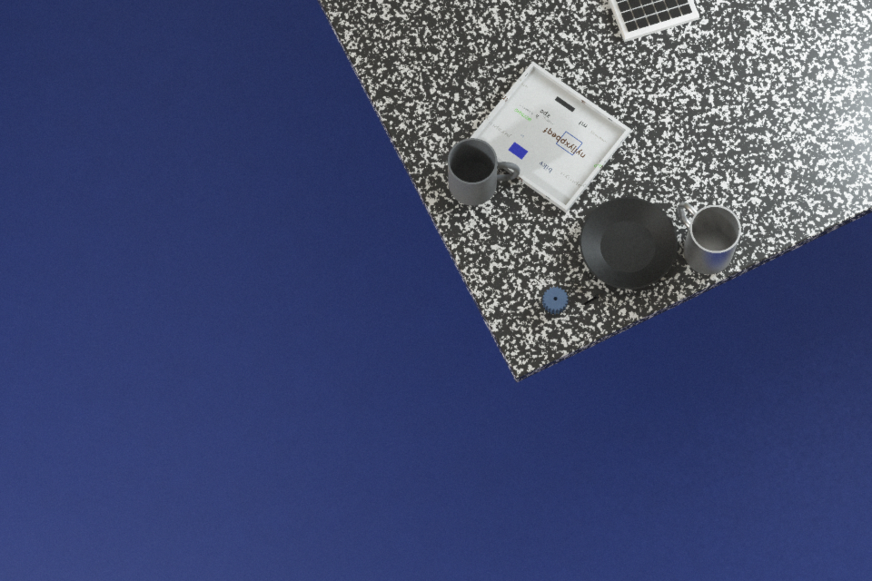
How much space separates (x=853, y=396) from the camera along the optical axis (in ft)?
13.181

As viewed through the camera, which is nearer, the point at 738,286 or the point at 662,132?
the point at 662,132

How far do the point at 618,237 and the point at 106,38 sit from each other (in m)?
1.571

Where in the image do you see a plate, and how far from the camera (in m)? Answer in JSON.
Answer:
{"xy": [629, 242], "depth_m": 3.167}

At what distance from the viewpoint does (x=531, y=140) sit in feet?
10.581

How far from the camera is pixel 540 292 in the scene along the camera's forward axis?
3.149 m

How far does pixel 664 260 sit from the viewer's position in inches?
123.82

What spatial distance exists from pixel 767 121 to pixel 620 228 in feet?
0.997

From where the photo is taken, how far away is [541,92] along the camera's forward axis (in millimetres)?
3251

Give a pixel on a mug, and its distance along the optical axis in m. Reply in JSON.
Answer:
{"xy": [475, 172], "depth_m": 3.209}

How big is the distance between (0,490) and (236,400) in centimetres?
50.3

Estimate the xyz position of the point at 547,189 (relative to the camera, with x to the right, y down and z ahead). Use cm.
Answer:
(17.8, -16.2, 319.9)

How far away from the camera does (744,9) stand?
3.292 metres

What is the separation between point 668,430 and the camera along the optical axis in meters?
4.004

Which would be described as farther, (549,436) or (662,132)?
(549,436)

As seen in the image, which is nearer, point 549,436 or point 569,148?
point 569,148

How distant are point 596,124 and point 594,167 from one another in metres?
0.074

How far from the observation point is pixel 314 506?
3.971 m

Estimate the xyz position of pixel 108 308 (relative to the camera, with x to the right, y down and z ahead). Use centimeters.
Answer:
(-67.4, 3.6, 410.7)
